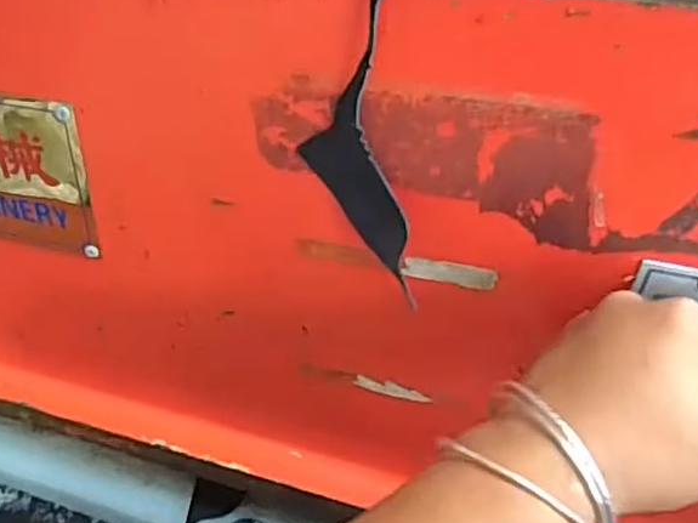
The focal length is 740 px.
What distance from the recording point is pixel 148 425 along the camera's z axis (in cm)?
49.1

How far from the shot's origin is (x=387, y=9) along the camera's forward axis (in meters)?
0.280

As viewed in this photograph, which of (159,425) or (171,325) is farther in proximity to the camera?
(159,425)

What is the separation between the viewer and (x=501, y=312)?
1.211 feet

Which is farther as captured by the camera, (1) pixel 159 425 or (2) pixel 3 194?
(1) pixel 159 425

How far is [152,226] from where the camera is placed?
0.387 metres

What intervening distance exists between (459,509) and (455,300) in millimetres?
122

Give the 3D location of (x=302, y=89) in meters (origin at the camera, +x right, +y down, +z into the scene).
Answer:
(-0.020, -0.074, 0.310)

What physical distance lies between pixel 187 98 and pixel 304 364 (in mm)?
175

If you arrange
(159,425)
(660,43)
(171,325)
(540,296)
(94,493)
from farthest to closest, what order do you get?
(94,493) > (159,425) > (171,325) > (540,296) > (660,43)

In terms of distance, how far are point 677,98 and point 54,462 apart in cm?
49.6

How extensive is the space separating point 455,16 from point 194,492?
0.398m

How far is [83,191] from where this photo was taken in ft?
1.251

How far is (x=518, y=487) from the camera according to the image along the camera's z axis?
0.906 feet

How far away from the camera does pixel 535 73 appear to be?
0.284 meters

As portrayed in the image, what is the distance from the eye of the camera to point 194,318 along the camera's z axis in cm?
43.3

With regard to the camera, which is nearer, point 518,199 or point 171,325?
point 518,199

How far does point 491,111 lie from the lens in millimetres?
299

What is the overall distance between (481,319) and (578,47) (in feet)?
0.482

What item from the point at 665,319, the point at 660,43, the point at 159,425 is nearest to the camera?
the point at 660,43

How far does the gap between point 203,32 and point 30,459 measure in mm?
411

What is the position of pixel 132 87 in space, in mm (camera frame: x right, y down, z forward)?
(-101, -81, 329)

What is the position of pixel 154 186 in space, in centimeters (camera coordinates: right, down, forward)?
(-10.0, -3.9, 36.7)
